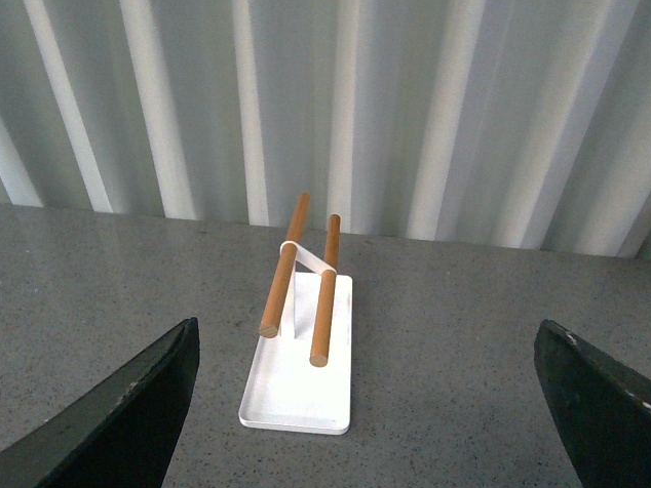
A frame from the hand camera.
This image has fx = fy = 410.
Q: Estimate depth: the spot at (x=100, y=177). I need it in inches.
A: 27.7 in
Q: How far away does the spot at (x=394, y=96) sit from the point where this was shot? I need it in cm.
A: 60.7 cm
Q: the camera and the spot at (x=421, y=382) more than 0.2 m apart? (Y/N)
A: Y
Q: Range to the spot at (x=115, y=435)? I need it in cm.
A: 6.6 cm
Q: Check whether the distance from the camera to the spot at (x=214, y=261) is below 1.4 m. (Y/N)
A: Y
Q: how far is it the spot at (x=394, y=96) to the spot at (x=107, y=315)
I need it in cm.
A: 49.6 cm
